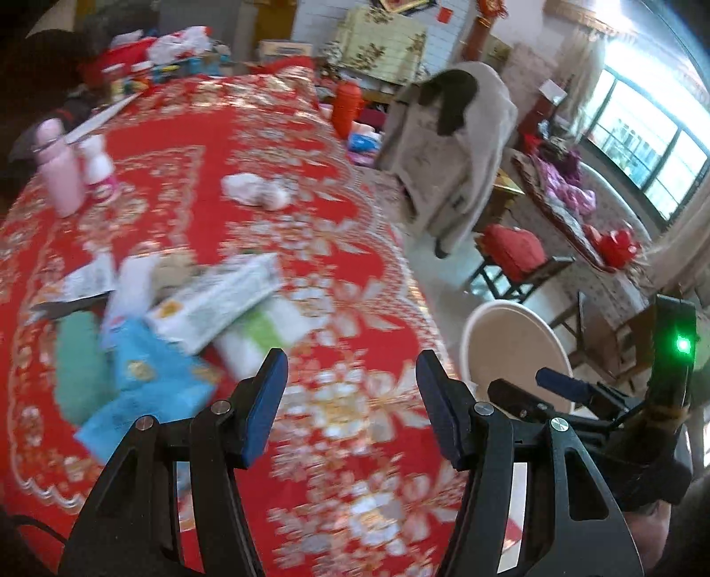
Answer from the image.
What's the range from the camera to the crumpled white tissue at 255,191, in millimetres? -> 318
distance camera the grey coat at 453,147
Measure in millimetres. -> 646
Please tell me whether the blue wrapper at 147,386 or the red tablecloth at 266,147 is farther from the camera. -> red tablecloth
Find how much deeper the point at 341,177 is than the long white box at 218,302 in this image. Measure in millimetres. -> 225
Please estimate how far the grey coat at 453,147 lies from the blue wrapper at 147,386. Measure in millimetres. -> 803
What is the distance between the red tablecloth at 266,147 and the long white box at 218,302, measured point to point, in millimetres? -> 368
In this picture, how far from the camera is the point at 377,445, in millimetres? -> 201
